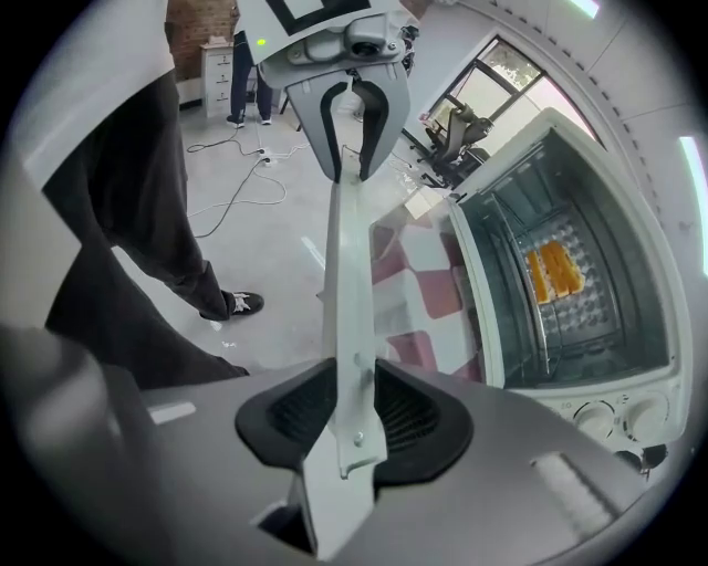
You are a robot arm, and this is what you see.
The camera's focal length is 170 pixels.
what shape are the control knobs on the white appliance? they're round.
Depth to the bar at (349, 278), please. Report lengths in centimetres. 12.9
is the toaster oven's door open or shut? it's open
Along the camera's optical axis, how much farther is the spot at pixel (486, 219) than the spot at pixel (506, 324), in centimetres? 5.4
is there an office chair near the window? yes, there is
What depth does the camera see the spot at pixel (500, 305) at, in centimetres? 19.9
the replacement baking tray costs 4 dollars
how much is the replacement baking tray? 4 dollars
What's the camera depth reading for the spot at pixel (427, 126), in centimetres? 209.3
